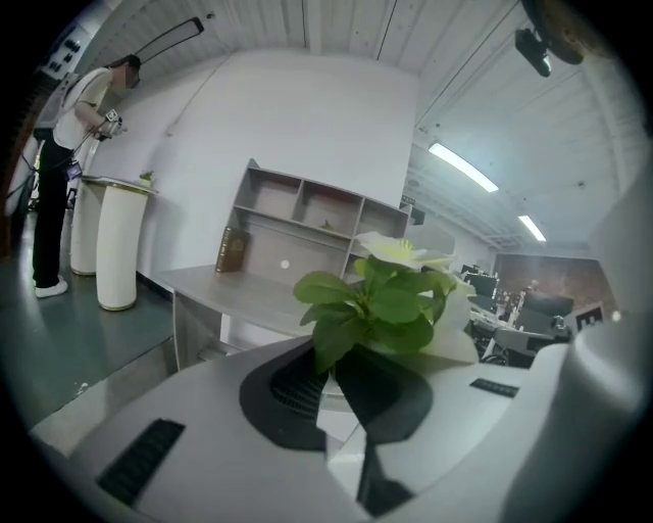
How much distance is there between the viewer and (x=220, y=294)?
0.46 meters

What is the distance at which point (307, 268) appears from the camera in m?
0.84

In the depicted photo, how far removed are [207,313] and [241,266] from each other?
0.30 metres

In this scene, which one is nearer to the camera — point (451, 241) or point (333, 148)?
point (333, 148)

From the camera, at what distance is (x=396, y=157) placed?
0.83 meters

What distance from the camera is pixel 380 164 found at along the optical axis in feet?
2.72

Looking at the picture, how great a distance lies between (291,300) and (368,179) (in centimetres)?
78.8

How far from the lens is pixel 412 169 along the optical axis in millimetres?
2263

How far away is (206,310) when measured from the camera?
0.62 metres

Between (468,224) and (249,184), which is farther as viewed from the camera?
(468,224)

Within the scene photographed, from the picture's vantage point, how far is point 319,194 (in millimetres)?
813

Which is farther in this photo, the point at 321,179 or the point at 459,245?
the point at 459,245

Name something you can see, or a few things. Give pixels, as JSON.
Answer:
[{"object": "leaves", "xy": [377, 305]}]

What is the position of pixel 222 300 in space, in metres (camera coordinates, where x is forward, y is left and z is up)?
(0.428, 0.337, -0.127)

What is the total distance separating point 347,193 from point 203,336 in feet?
3.33

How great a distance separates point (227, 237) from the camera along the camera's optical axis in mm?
645

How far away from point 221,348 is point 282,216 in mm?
805

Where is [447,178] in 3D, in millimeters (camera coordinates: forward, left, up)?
(2118, -2084, 1457)
